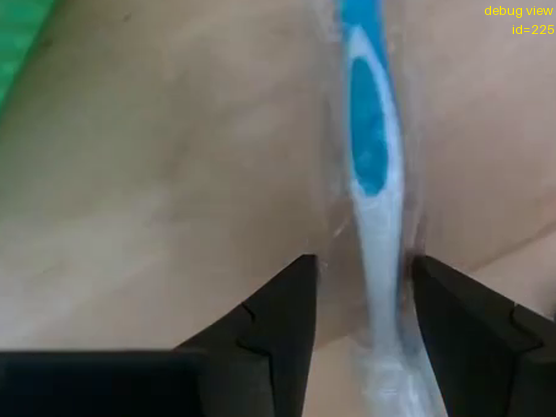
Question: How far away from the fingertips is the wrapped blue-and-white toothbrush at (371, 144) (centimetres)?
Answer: ~3.7 centimetres.

